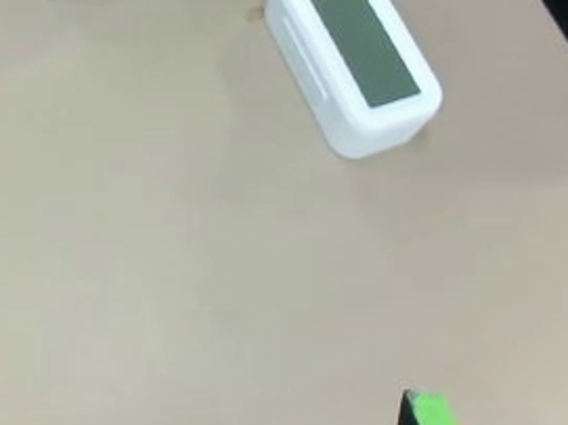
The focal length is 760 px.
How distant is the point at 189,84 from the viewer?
1.630 ft

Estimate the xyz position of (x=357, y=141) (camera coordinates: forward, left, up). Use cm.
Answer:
(47.8, -4.7, 4.4)

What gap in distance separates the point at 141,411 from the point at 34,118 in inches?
7.77

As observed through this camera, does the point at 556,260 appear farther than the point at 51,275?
Yes

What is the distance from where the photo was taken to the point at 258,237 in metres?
0.470

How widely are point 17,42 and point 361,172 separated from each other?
246 mm

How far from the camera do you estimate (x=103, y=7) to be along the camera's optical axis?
50.5 cm

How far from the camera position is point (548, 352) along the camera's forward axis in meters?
0.485

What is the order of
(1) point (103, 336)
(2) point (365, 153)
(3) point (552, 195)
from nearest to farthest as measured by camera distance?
(1) point (103, 336)
(2) point (365, 153)
(3) point (552, 195)

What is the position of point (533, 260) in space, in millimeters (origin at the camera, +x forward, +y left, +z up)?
(507, -173, -33)

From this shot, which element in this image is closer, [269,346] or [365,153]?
[269,346]

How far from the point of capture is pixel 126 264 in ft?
1.460

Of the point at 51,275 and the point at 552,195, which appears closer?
the point at 51,275

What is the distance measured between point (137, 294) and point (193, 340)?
0.141 ft

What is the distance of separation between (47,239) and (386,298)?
212 millimetres

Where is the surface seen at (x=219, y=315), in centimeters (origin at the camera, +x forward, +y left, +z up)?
(44.7, 3.8, -6.1)

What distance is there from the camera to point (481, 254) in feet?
1.638

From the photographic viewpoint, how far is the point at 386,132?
0.472 meters

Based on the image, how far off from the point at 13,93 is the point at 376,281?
0.861 feet

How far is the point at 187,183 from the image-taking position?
472 mm

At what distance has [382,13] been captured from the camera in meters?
0.495

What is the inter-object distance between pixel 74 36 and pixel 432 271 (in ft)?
0.933

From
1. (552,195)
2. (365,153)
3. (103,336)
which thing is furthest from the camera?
(552,195)
